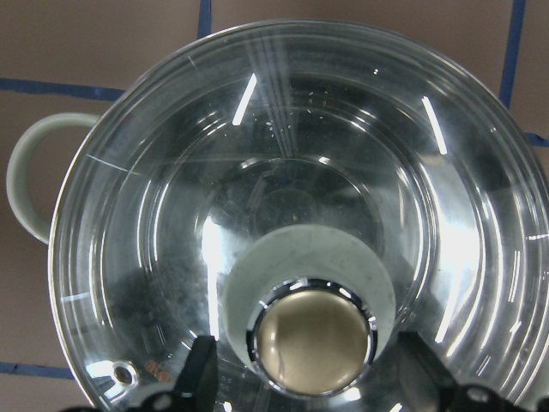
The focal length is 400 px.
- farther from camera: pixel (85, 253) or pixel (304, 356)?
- Pixel (85, 253)
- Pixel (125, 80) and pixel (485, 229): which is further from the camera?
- Pixel (125, 80)
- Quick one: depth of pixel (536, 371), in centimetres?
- 18.7 cm
